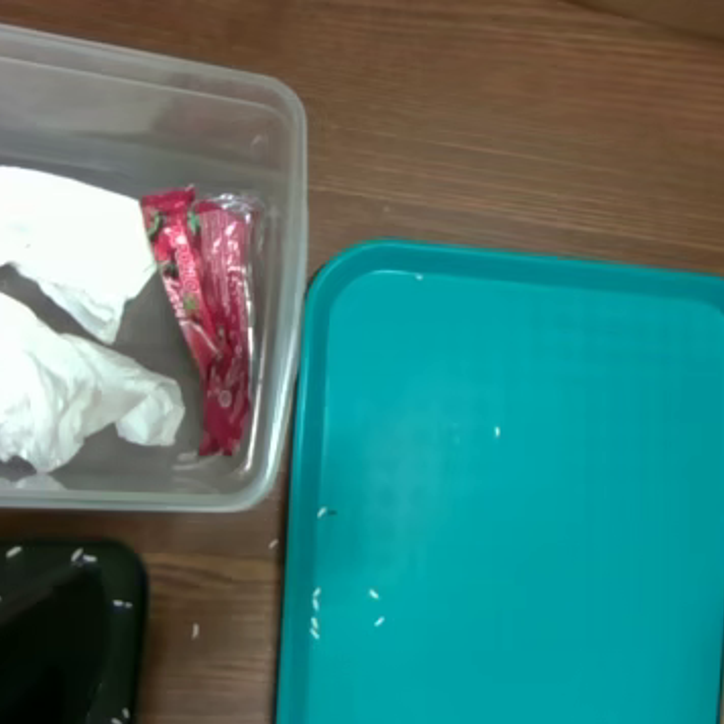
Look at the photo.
### How big is the gap between the gripper tips and the teal tray seen at column 537, row 434? Tell me briefly.
Estimated at 308 millimeters.

